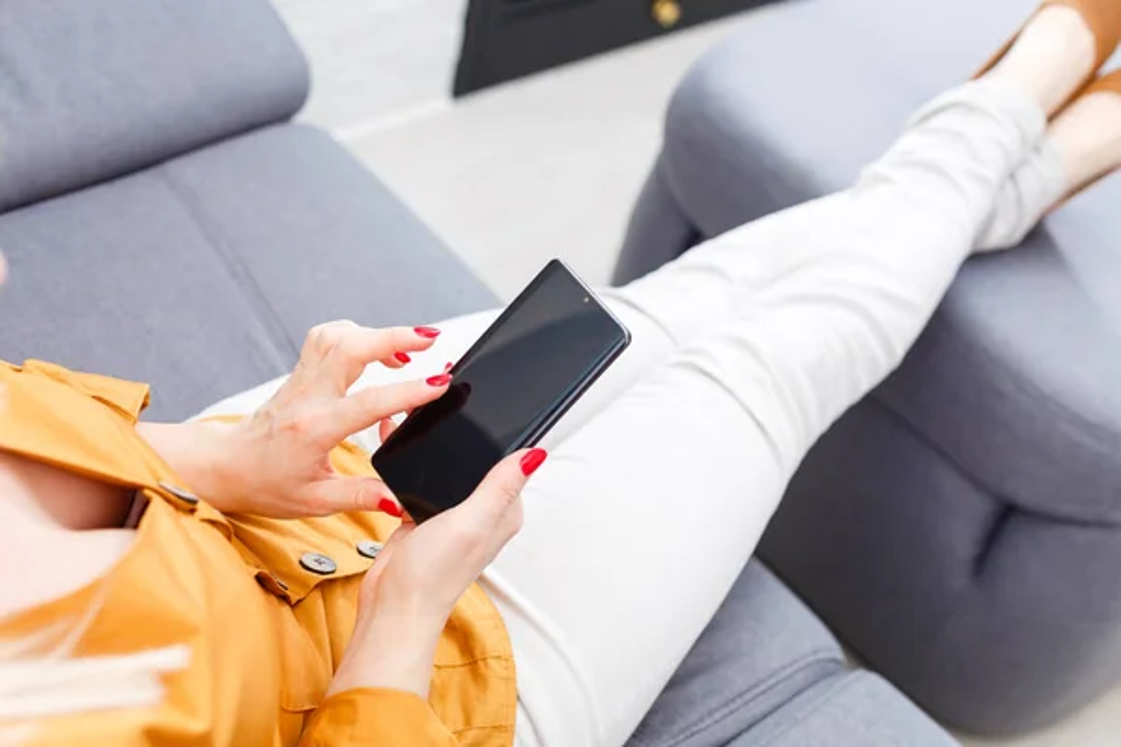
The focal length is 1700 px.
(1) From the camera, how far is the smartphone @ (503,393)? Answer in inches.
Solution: Approx. 34.2 in.
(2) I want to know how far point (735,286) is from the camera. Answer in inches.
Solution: Approx. 41.9 in.
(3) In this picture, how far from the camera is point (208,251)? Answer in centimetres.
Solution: Approx. 112.6 cm.
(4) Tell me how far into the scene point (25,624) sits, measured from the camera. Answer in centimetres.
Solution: Approx. 75.0 cm.
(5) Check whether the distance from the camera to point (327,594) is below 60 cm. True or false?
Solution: False.
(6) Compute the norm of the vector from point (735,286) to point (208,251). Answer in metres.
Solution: Approx. 0.350 m.
